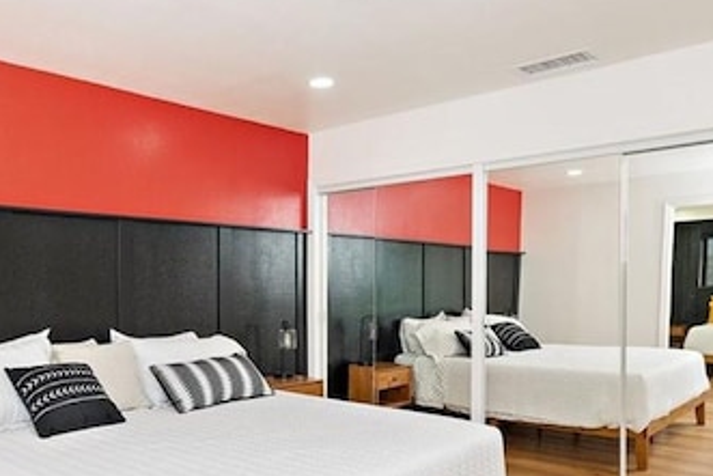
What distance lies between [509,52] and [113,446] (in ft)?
9.02

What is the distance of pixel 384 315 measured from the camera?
5.00 metres

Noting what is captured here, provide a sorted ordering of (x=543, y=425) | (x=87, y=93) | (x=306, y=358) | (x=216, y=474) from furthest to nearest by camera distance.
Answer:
1. (x=306, y=358)
2. (x=543, y=425)
3. (x=87, y=93)
4. (x=216, y=474)

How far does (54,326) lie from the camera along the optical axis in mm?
3399

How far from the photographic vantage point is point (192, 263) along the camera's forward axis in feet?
13.9

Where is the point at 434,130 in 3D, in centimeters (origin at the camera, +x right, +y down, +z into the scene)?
(48, -71, 466)

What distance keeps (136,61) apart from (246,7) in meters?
0.89

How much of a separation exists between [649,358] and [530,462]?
105 cm

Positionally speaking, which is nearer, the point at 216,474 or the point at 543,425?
the point at 216,474

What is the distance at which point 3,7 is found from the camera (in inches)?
106

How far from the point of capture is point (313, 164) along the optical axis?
5302mm

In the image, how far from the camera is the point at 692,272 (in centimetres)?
389

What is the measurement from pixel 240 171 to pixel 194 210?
1.74 feet

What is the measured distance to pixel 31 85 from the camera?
343 cm

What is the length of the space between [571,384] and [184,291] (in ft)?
8.03

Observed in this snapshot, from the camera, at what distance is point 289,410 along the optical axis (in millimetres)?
3277

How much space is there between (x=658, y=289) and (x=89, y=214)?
3225 millimetres

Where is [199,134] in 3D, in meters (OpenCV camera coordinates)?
(-1.08, -0.70, 4.42)

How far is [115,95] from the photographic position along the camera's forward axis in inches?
153

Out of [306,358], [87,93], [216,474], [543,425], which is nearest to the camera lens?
[216,474]

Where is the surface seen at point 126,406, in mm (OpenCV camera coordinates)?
(-1172, 855, 3177)

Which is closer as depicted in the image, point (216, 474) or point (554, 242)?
point (216, 474)
